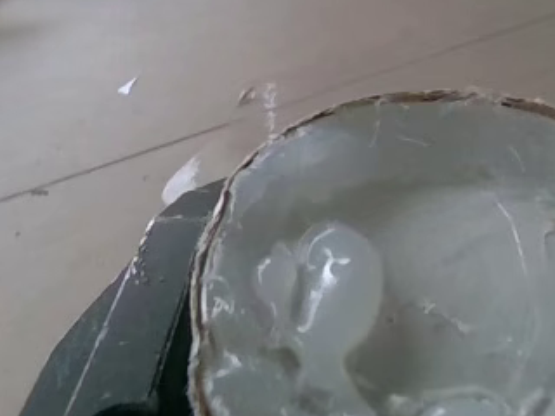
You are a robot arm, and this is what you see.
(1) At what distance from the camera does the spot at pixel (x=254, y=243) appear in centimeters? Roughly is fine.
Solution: ~7 cm
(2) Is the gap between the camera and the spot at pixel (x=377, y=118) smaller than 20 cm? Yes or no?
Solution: Yes
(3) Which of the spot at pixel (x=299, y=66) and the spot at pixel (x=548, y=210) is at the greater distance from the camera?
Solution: The spot at pixel (x=299, y=66)
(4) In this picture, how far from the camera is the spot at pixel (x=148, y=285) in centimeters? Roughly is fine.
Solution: ~7 cm
